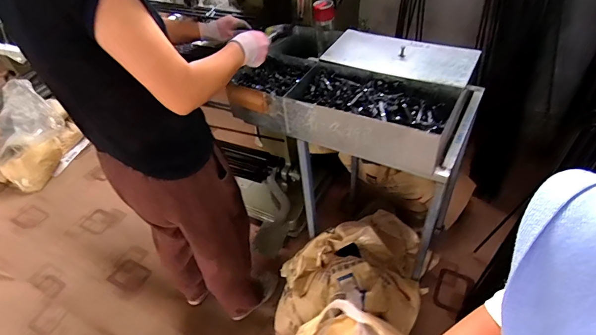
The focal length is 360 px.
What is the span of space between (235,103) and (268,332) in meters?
0.928

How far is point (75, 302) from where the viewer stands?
156.7 cm

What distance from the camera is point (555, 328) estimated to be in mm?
218

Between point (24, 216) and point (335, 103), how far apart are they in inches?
76.59

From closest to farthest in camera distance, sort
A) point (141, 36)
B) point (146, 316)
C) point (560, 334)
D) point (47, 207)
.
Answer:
point (560, 334) → point (141, 36) → point (146, 316) → point (47, 207)

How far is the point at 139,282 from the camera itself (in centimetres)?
164.7

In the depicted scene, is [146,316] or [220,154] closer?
[220,154]

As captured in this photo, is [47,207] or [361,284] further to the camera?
[47,207]

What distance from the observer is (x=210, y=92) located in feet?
2.347

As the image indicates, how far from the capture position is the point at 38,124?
2207 millimetres

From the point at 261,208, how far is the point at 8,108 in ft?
5.442

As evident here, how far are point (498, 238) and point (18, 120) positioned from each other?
264.3cm

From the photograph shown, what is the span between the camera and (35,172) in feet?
6.882

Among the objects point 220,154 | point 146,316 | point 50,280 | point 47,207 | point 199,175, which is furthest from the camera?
point 47,207

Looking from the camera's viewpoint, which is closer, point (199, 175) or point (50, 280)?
point (199, 175)

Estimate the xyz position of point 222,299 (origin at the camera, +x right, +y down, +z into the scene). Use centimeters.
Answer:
(-28.6, 49.9, 136.2)

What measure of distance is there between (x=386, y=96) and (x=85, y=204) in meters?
1.837

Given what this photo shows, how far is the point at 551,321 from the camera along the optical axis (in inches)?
8.70

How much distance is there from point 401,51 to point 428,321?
981mm

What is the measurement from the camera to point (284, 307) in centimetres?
135.8

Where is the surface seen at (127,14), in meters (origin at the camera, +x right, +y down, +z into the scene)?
(-0.273, -0.245, 0.578)

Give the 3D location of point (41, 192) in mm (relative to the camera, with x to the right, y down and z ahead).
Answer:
(-1512, 145, 2129)

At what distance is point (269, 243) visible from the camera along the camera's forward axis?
1.636m
